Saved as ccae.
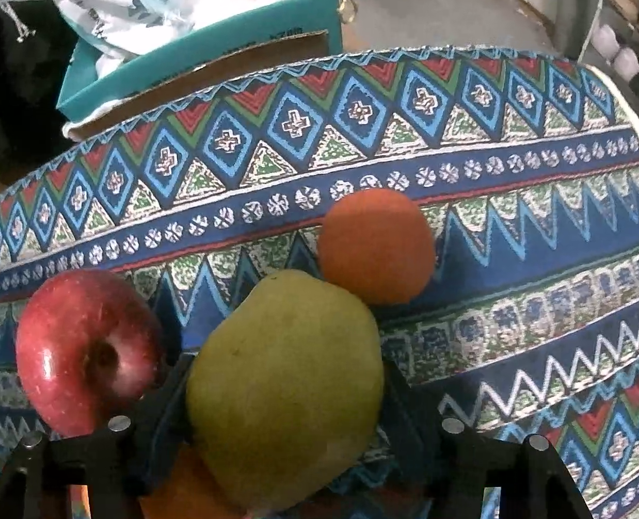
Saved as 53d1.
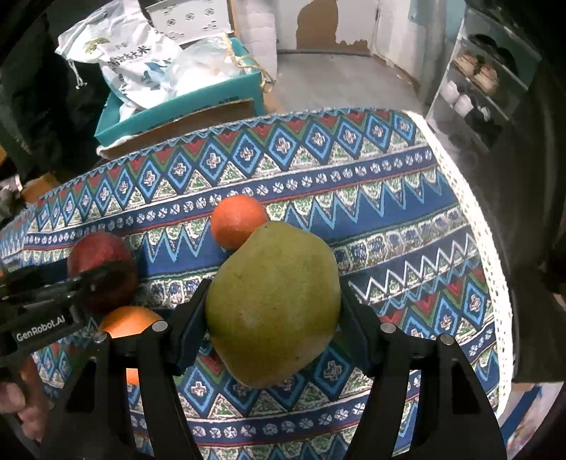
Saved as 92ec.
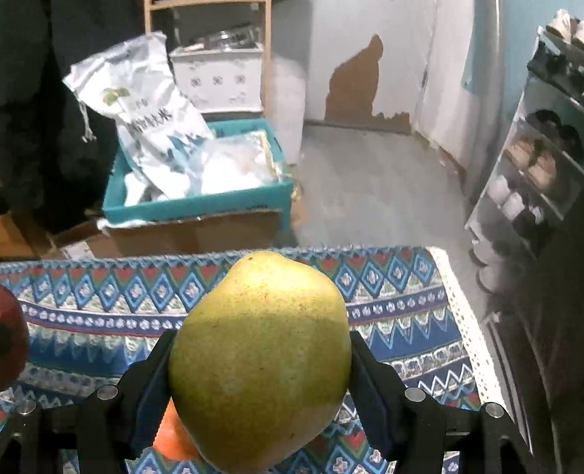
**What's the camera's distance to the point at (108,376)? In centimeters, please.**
24.2 centimetres

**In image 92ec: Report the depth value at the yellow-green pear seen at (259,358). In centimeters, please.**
7.4 centimetres

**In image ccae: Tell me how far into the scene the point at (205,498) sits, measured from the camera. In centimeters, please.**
7.6 centimetres

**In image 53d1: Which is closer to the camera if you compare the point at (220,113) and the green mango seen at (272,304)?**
the green mango seen at (272,304)

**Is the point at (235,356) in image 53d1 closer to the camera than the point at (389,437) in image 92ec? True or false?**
false

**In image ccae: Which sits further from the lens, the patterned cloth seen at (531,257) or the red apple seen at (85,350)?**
the patterned cloth

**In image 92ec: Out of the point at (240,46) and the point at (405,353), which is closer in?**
the point at (405,353)

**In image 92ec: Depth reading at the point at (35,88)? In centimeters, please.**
35.1 centimetres

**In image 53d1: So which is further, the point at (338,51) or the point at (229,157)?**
the point at (338,51)

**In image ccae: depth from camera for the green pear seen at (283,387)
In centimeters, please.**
7.5 centimetres

